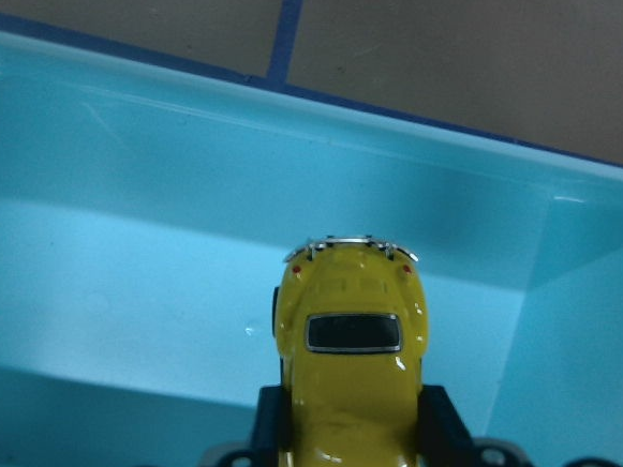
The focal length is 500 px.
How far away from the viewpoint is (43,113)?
0.253 metres

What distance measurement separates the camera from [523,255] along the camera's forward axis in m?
0.281

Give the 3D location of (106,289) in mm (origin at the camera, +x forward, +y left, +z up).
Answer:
(273, 112, -31)

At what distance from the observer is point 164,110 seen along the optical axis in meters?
0.256

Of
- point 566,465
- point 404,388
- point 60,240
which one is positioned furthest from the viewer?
point 60,240

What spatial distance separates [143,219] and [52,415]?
127mm

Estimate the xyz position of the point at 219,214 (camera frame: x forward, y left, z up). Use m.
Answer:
(0.267, 0.050, 0.010)

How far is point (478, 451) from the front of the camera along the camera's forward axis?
110 millimetres

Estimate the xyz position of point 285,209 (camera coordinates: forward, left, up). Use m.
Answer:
(0.268, 0.014, 0.013)

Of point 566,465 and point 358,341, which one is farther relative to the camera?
point 358,341

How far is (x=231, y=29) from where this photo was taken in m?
0.254

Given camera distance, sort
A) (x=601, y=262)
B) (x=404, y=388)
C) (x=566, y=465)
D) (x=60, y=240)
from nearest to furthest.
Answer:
1. (x=566, y=465)
2. (x=404, y=388)
3. (x=601, y=262)
4. (x=60, y=240)

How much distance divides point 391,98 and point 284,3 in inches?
2.89

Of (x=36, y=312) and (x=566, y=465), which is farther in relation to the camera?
(x=36, y=312)

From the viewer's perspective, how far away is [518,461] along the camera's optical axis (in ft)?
0.353

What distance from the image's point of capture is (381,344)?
136 mm

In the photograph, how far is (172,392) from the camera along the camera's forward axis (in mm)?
285

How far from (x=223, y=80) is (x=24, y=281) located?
0.500 feet

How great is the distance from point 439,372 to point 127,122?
0.222m

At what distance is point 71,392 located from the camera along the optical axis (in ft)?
0.927

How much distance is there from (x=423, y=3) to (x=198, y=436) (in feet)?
0.890

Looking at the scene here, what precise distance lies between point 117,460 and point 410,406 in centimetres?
22.7

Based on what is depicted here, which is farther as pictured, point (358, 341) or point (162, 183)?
point (162, 183)
